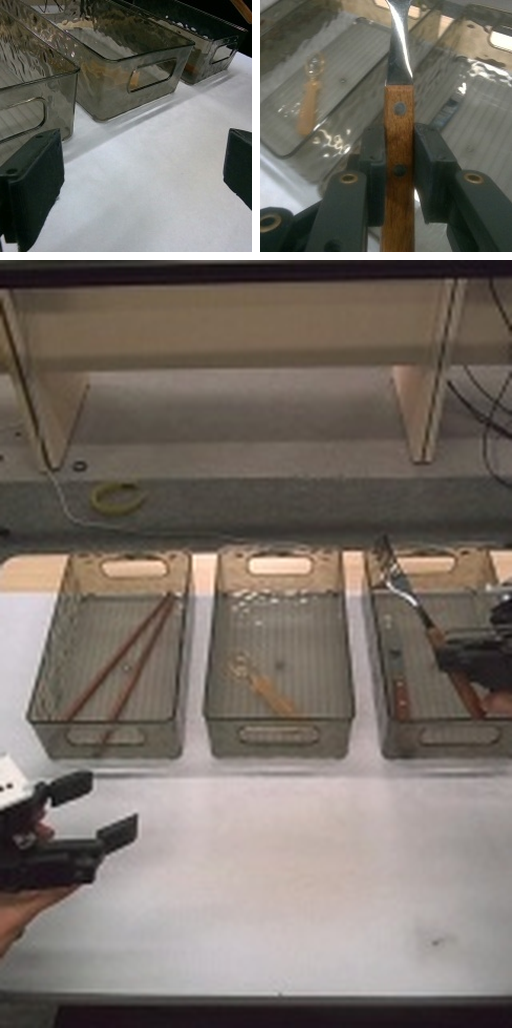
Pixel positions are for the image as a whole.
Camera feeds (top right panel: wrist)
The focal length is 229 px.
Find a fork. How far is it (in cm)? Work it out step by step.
Pixel: (398, 121)
Edge pixels: (384, 125), (413, 126)
Size in pixels = √((413 - 384)² + (126 - 125)²) = 29 px
Actual size ≈ 1.1 cm
Distance from the camera = focal length × actual size / size in pixels = 229 × 1.1 / 29 = 8.7 cm
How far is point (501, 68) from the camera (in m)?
0.296
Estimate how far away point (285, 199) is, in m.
0.239
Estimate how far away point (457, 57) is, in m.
0.316
